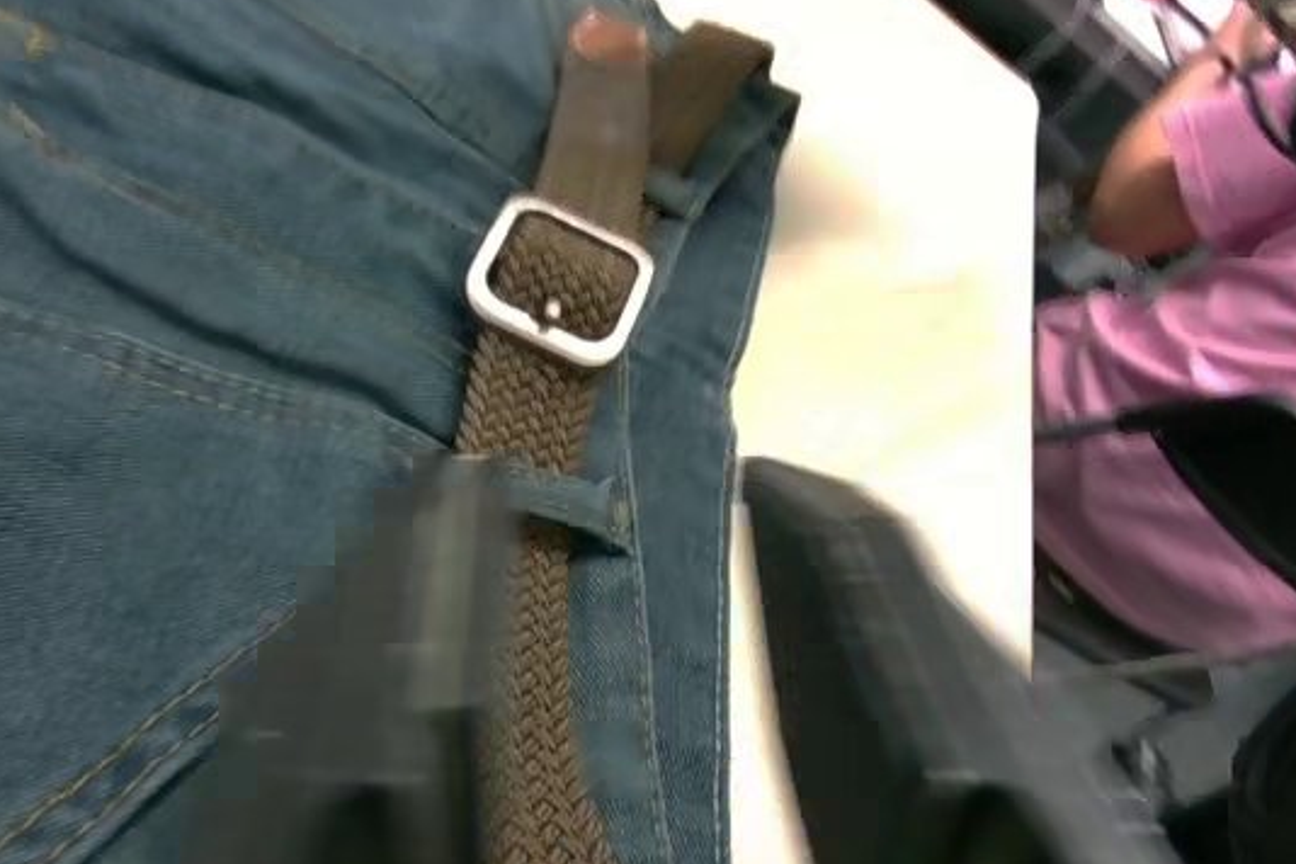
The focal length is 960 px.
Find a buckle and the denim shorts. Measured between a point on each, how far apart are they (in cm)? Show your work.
Buckle: pixel (593, 353), depth ≈ 21.2 cm
Denim shorts: pixel (161, 146), depth ≈ 20.6 cm
Offset across the image ≈ 10.4 cm
Depth offset = 21.2 - 20.6 = 0.6 cm
Straight-line distance = sqrt(offset across the image^2 + depth offset^2) = sqrt(10.4^2 + 0.6^2) = 10.4 cm
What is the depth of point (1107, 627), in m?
0.916
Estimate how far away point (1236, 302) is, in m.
0.839
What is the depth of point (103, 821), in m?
0.128
